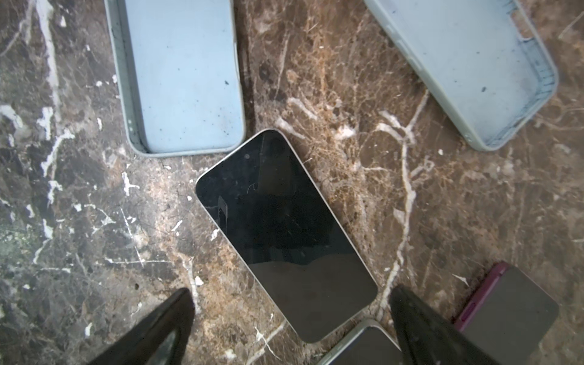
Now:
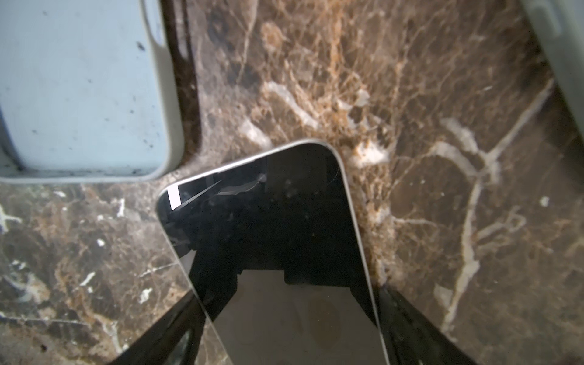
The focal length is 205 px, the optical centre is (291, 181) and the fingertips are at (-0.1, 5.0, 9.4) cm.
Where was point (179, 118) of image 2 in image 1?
[244, 117]
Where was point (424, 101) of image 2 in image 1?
[369, 103]
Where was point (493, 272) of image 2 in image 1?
[424, 197]
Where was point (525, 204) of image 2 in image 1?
[431, 154]
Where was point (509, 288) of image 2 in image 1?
[435, 207]
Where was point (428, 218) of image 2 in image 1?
[382, 166]
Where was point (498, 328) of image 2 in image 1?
[436, 236]
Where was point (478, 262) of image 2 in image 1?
[415, 191]
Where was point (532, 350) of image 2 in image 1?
[459, 249]
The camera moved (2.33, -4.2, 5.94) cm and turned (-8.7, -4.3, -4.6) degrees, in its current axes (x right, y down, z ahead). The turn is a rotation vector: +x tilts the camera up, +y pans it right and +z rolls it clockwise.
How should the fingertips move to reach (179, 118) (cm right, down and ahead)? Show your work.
In image 1: (244, 117)
Lens distortion: small
With the camera's turn undone = (244, 117) rotated by (8.7, 4.3, 4.6) degrees = (264, 79)
Parallax in x = 264 - 179 = 85 px
Pixels from centre = 264 - 291 = -27 px
Depth = (focal length * move right - pixels from centre * move ahead) / parallax = (205 * 2.33 - (-27) * 5.94) / 85 = (477.65 - (-160.38)) / 85 = 638.03 / 85 = 7.5 cm
Right of the camera = (x - centre x) * depth / focal length = (179 - 291) * 7.5 / 205 = -4.1 cm
Down from the camera = (y - centre y) * depth / focal length = (118 - 181) * 7.5 / 205 = -2.3 cm
From the fingertips = (right, down, depth) - fingertips = (-4.1, -2.3, 7.5) - (-0.1, 5.0, 9.4) = (-4.0, -7.3, -1.9) cm
Would closing now pinch that exact spot? no
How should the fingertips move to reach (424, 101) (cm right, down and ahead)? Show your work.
In image 1: (369, 103)
Lens distortion: small, but non-square pixels can throw off triangulation
Estimated depth: about 7.5 cm
Right of the camera = (x - centre x) * depth / focal length = (424 - 291) * 7.5 / 205 = 4.9 cm
Down from the camera = (y - centre y) * depth / focal length = (101 - 181) * 7.5 / 205 = -2.9 cm
From the fingertips = (right, down, depth) - fingertips = (4.9, -2.9, 7.5) - (-0.1, 5.0, 9.4) = (5.0, -7.9, -1.9) cm
Would closing now pinch that exact spot? no
